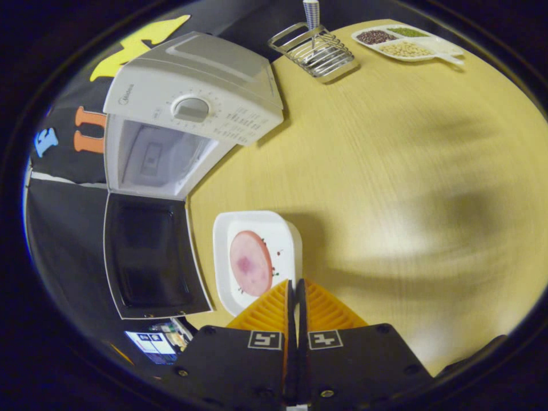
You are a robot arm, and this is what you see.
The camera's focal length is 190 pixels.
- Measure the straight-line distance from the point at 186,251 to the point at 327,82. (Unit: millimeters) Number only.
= 441
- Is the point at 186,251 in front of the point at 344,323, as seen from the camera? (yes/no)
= No.
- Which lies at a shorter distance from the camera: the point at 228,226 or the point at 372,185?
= point at 372,185
